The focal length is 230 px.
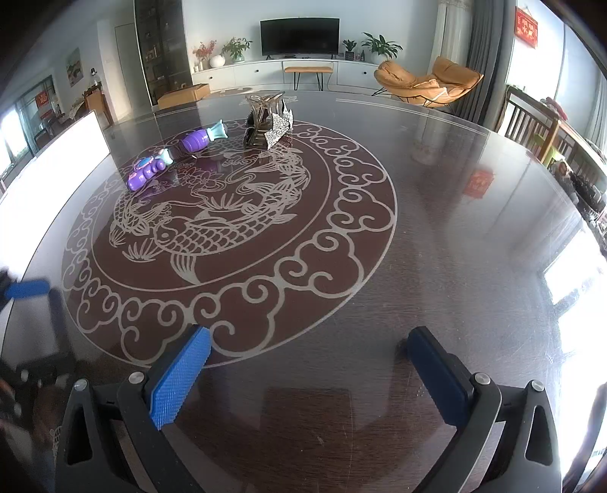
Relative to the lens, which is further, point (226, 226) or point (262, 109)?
point (262, 109)

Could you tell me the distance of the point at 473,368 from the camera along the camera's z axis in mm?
101

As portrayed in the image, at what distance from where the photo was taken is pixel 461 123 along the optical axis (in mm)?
365

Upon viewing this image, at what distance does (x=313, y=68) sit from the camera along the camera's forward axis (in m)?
1.892

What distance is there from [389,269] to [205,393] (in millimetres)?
130

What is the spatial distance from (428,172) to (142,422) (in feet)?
0.939

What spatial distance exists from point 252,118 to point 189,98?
2811mm

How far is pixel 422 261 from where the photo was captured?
0.479ft

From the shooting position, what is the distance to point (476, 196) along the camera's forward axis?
197mm

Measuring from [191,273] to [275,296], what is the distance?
0.196ft

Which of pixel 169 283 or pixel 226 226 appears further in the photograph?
pixel 226 226

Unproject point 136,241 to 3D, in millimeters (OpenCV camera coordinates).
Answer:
(-143, -16, 157)

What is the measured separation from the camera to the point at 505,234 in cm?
16.5

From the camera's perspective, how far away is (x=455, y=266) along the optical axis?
14.3 cm

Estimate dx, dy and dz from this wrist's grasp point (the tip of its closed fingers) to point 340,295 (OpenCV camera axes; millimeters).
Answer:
(17, -16, 2)

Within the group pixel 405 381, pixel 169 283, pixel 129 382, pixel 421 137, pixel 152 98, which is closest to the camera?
pixel 129 382

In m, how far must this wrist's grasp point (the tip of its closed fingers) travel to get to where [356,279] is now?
0.038

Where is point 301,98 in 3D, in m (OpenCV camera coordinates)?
(-0.013, -0.306, 0.367)

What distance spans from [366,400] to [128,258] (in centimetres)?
19.3

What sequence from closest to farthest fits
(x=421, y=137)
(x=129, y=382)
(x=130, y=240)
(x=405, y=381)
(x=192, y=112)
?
1. (x=129, y=382)
2. (x=405, y=381)
3. (x=130, y=240)
4. (x=421, y=137)
5. (x=192, y=112)

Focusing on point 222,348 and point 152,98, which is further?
point 152,98

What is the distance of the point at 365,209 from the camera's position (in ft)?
0.573

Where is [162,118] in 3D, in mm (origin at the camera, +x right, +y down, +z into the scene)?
(-320, -313, 372)

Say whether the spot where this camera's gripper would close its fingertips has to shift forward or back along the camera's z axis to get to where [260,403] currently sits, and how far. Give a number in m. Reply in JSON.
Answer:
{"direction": "back", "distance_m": 0.033}

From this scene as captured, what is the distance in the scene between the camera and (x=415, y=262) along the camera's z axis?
5.73 inches

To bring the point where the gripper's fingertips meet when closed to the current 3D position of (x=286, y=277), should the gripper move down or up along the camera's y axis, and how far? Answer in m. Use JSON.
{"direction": "up", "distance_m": 0.026}

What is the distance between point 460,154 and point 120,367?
0.430 metres
